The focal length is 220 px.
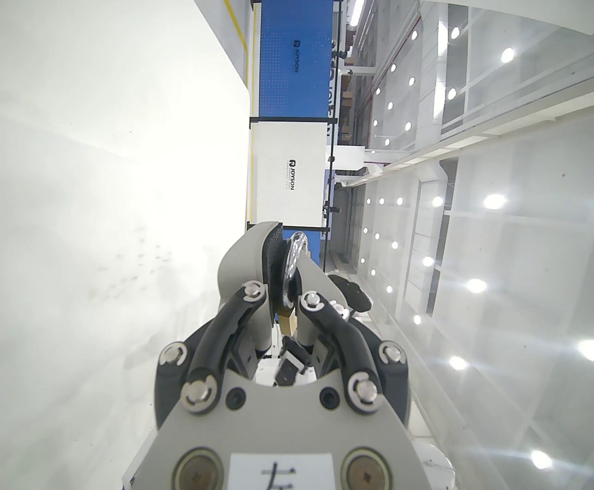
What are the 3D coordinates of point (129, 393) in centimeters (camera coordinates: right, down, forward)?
(-18.5, 17.2, 24.3)

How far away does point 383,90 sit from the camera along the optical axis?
32.369ft

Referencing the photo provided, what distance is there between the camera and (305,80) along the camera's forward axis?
2.636 m

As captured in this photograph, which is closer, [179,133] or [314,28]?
[179,133]

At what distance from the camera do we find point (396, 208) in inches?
380.50

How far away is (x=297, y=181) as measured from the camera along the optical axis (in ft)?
9.705

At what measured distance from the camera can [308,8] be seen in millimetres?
2416

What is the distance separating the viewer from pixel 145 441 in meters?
0.282

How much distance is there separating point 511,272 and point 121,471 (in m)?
7.495

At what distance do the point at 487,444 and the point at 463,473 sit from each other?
97.4 centimetres

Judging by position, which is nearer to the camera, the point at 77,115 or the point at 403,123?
the point at 77,115

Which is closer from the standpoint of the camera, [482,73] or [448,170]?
[482,73]

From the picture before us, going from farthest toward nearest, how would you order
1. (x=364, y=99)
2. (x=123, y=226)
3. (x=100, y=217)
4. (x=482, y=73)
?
(x=364, y=99) → (x=482, y=73) → (x=123, y=226) → (x=100, y=217)

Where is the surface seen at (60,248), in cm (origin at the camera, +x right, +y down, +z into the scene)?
(-17.1, 0.3, 15.5)

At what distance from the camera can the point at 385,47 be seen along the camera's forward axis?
925.5 cm

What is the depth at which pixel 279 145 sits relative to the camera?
2856 millimetres

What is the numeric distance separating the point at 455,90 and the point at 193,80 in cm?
1013.2

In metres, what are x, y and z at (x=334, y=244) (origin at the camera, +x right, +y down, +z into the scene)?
(2.471, -0.047, 11.927)

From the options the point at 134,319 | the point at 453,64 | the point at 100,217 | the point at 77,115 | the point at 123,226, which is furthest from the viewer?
the point at 453,64

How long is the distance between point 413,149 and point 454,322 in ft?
21.421

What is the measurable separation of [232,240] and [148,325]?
0.329 metres

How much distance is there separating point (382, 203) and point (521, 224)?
18.761 ft

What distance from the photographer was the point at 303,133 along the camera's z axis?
2795 mm
